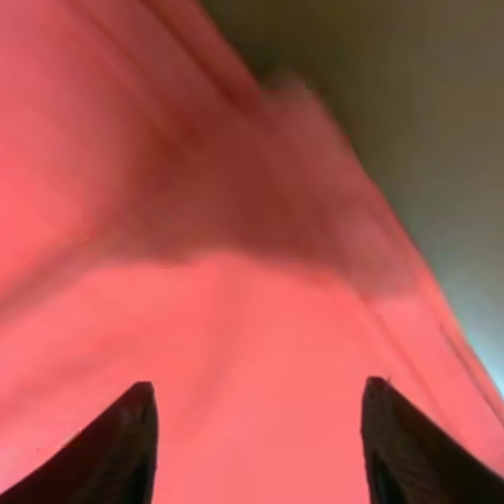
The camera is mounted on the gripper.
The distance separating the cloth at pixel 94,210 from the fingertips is 3.1 in.
